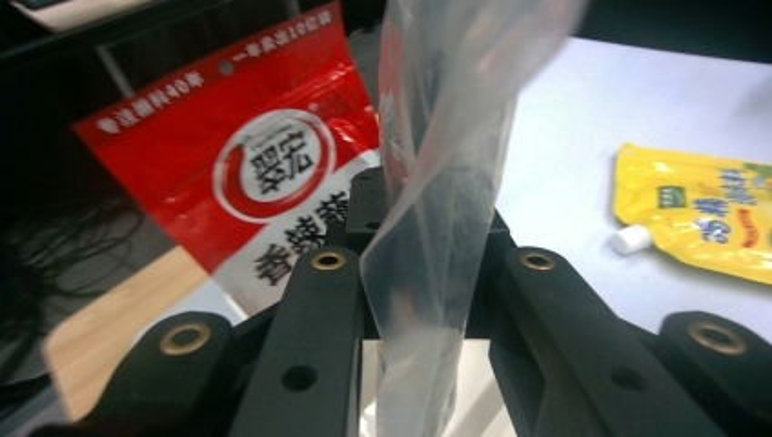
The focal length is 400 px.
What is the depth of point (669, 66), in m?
0.543
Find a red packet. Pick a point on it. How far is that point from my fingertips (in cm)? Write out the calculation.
Where the fingertips would meet: pixel (403, 201), depth ≈ 10.8 cm
Red packet: pixel (237, 146), depth ≈ 23.3 cm
Ahead = object depth − fingertip depth = 23.3 − 10.8 = 12.5 cm
Right of the fingertips ≈ -9.3 cm
Down from the fingertips ≈ -3.8 cm
Total distance = √(ahead² + right² + down²) = √(12.5² + (-9.3)² + (-3.8)²) = 16.0 cm
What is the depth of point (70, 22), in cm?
85.0
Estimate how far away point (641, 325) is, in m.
0.282
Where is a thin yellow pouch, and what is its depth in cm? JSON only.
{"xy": [692, 201], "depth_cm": 33.3}
